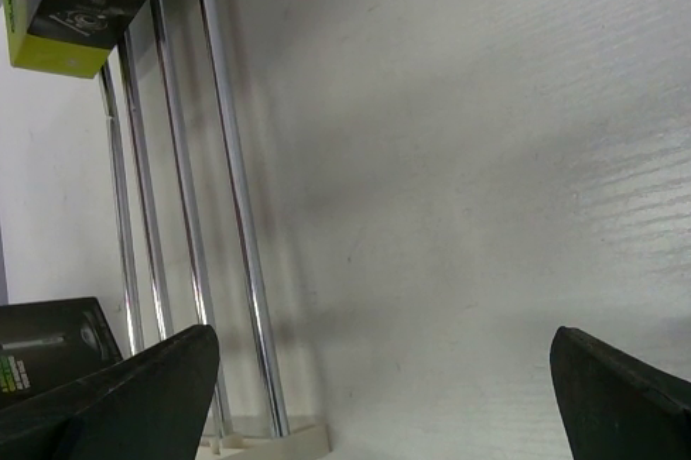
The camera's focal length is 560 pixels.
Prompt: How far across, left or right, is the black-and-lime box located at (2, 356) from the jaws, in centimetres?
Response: Left by 30.0 centimetres.

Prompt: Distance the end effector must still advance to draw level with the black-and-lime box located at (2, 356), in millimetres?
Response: 141 millimetres.

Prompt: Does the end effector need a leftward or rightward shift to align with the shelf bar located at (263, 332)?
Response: Left.

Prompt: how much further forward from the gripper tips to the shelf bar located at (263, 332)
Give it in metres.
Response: 0.076 metres.

